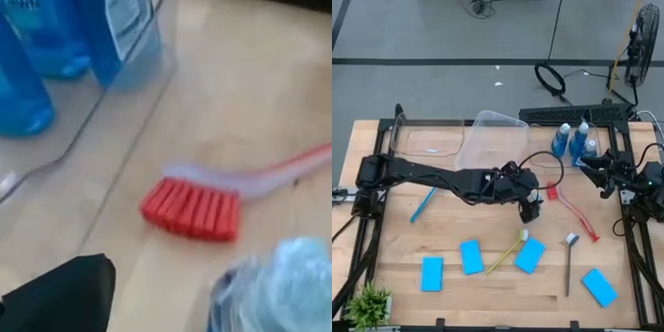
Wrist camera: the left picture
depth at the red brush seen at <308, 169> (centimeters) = 29.0
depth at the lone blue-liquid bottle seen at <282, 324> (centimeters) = 9.5
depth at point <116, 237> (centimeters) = 29.0
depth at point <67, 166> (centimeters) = 32.7
